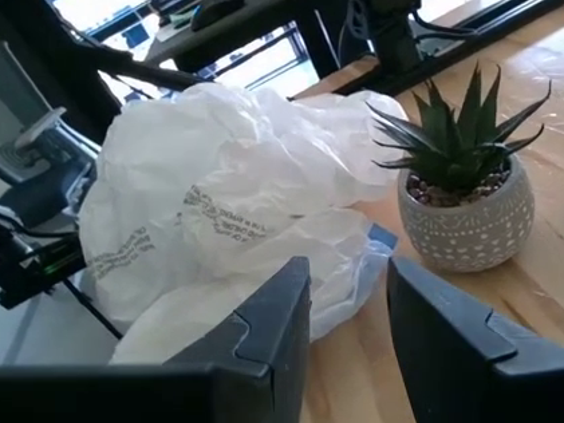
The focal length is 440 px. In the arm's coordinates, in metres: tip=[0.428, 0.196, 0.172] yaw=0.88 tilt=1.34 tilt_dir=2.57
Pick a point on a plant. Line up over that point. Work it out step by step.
Plant: pixel (462, 176)
Going straight down, the gripper lands: below the picture
Gap right in the picture ≈ 0.046 m
Gap up in the picture ≈ 0.160 m
Picture right, in the arm's axes = (cos(yaw), sin(yaw)) = (cos(0.88), sin(0.88)) = (0.637, 0.771)
Picture up, in the arm's axes = (-sin(yaw), cos(yaw)) = (-0.771, 0.637)
Move = gap right × picture right + gap up × picture up = 0.046 × (0.637, 0.771) + 0.160 × (-0.771, 0.637) = (-0.094, 0.137) m
New position = tip + move = (0.428, 0.196) + (-0.094, 0.137) = (0.334, 0.333) m
Length of the move = √((-0.094)² + 0.137²) = 0.166 m
Lined up before moving (within 0.02 m)? 0.166 ≥ 0.02, so no
